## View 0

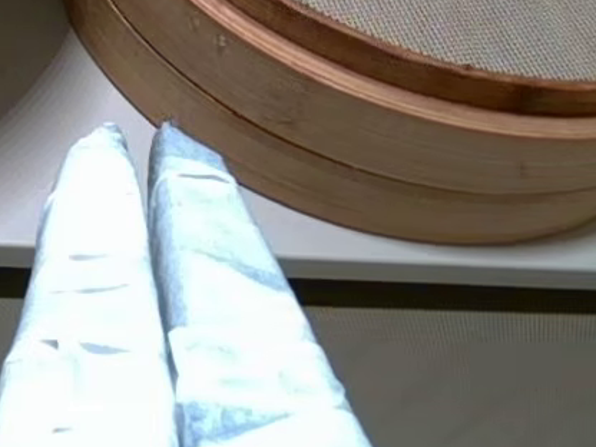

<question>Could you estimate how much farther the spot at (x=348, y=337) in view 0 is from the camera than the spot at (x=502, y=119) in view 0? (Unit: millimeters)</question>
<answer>~81 millimetres</answer>
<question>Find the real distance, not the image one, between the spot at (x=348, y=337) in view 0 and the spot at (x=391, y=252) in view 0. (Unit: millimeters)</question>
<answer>~56 millimetres</answer>
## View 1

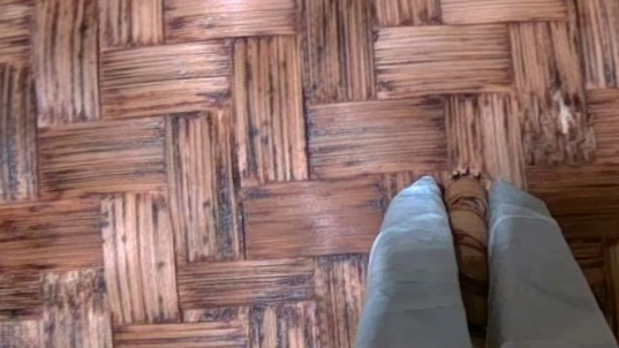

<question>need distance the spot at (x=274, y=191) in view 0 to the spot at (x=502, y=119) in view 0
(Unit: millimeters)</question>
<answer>~78 millimetres</answer>
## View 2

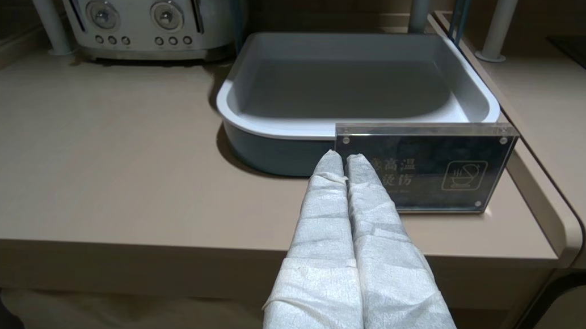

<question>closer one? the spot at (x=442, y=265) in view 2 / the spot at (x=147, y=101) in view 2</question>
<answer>the spot at (x=442, y=265) in view 2</answer>
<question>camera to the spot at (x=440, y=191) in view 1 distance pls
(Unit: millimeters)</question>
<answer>~131 millimetres</answer>
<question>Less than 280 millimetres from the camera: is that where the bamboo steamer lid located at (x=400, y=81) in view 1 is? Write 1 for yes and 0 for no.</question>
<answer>1</answer>
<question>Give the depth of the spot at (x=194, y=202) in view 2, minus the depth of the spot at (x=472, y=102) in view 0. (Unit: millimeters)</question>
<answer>75 millimetres</answer>
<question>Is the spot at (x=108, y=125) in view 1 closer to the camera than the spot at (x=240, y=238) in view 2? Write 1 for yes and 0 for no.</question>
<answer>1</answer>
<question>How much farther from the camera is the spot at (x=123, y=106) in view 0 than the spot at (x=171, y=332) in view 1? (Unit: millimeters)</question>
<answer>194 millimetres</answer>
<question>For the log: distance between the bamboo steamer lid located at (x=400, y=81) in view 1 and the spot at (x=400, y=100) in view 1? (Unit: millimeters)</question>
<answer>~4 millimetres</answer>
